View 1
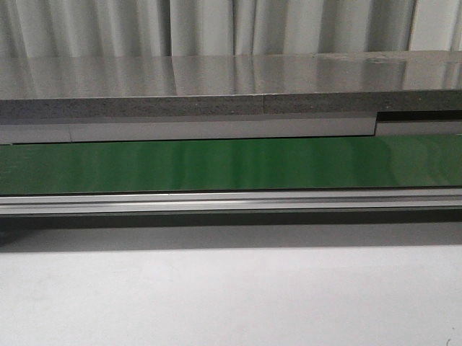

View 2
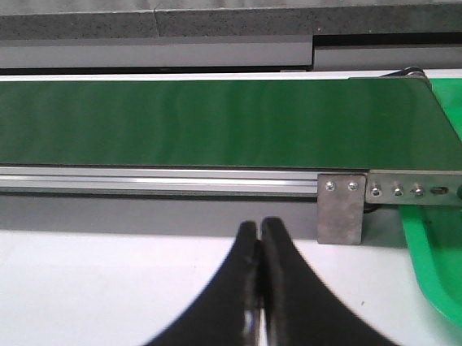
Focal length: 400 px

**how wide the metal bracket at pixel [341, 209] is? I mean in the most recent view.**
3.4 cm.

